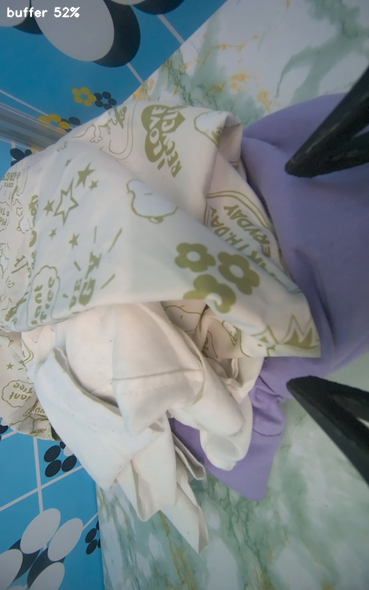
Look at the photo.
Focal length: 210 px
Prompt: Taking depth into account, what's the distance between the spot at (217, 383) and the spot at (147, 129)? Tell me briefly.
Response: Roughly 151 millimetres.

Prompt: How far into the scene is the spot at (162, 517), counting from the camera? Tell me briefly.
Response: Around 257 millimetres.

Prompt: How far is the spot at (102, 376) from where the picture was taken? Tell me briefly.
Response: 132 millimetres, roughly.

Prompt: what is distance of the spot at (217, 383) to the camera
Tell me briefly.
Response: About 111 millimetres from the camera.

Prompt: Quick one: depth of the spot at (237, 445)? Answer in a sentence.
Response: It's about 133 millimetres away.

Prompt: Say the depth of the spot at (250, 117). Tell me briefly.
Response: About 166 millimetres from the camera.

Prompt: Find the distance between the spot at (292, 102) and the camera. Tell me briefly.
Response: Close to 147 millimetres.

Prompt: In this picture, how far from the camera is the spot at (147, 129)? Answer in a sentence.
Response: It's about 124 millimetres away.

